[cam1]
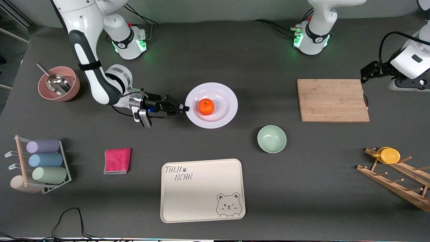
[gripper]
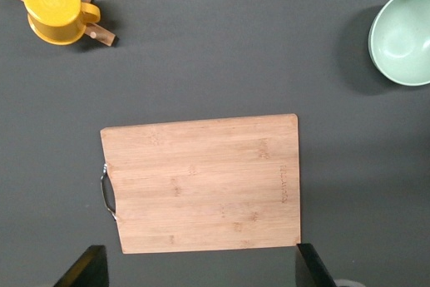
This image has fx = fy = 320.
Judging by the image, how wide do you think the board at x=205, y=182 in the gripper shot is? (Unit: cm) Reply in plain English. Around 32.5 cm across.
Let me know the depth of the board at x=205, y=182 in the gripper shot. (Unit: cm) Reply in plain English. Roughly 55.6 cm from the viewpoint.
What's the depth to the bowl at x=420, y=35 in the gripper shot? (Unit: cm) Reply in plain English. That's 48.6 cm.
